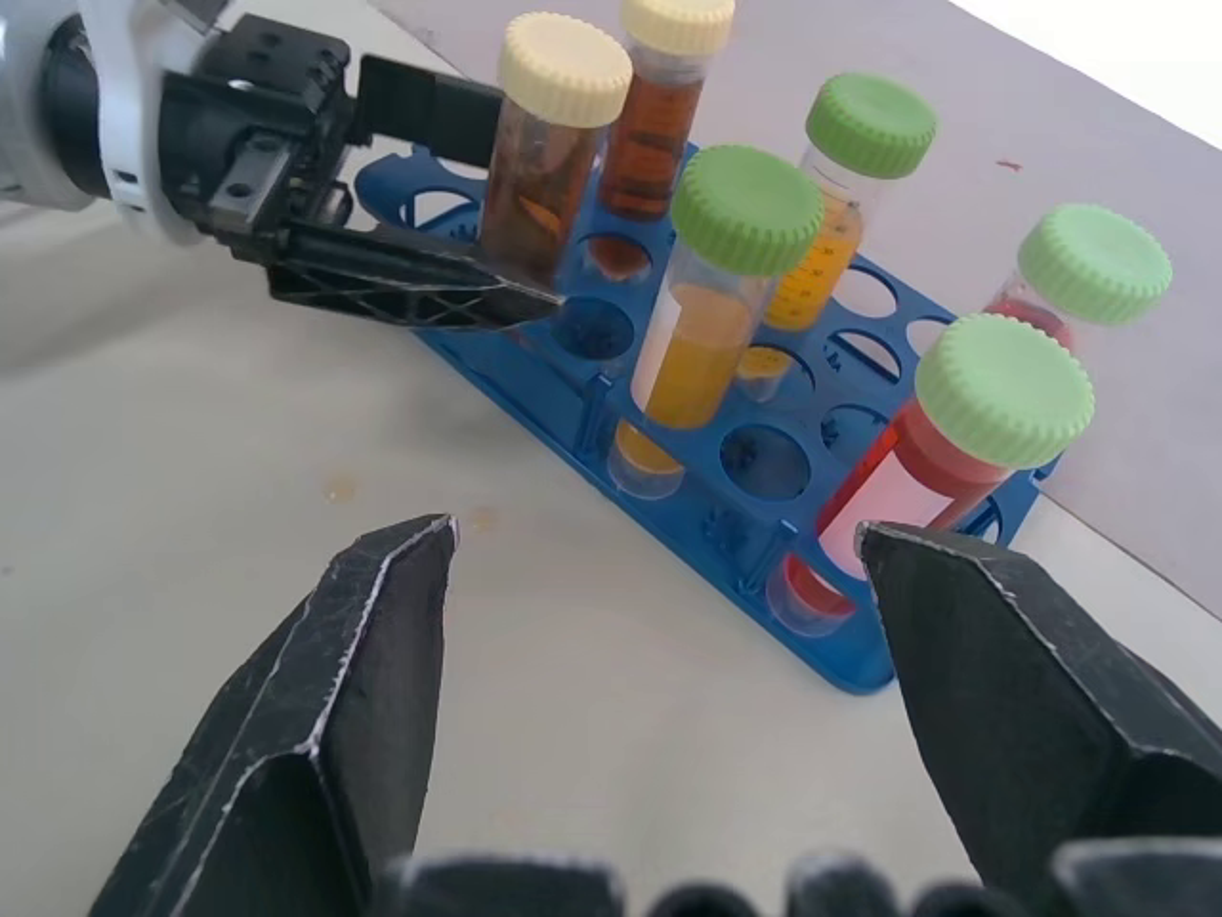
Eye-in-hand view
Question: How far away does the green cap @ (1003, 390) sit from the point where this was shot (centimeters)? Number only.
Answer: 15.8

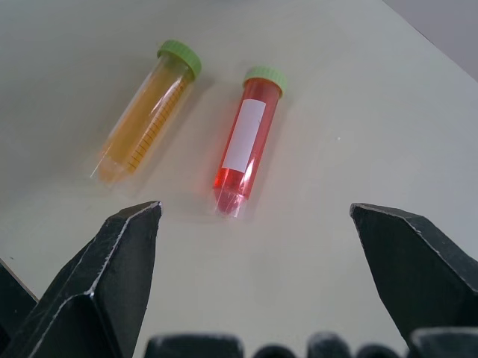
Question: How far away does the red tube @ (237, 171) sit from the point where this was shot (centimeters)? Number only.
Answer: 21.4

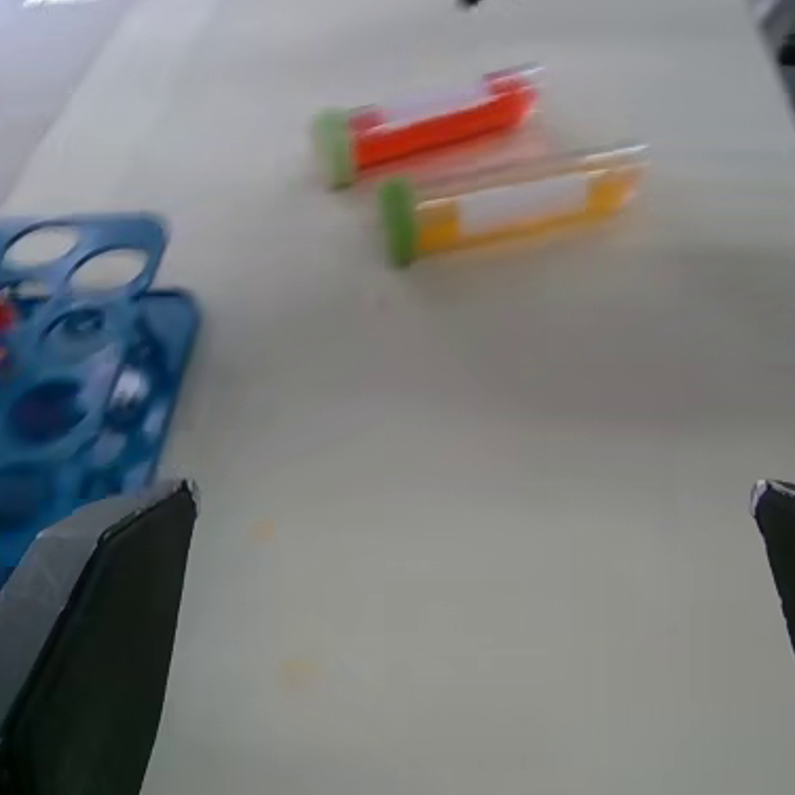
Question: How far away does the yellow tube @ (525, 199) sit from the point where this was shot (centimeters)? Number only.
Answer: 34.5

